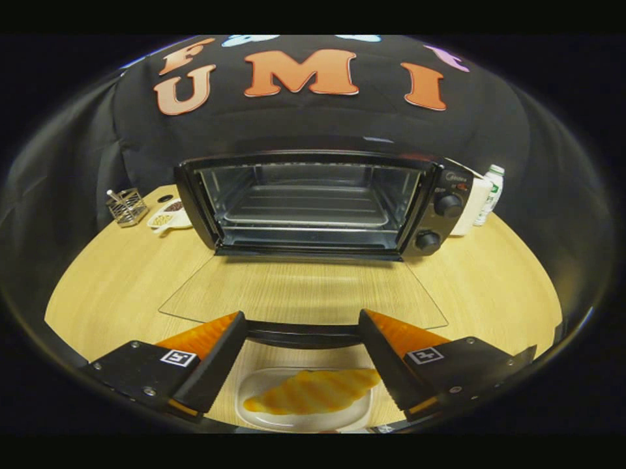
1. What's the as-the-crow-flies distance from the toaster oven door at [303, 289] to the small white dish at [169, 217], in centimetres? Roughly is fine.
about 39 cm
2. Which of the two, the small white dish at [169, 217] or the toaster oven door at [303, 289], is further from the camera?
the small white dish
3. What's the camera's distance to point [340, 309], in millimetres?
about 278 mm
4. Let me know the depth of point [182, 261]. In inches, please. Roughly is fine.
about 13 in
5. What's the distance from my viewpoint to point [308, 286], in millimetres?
about 313 mm
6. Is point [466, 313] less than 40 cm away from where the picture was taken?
yep
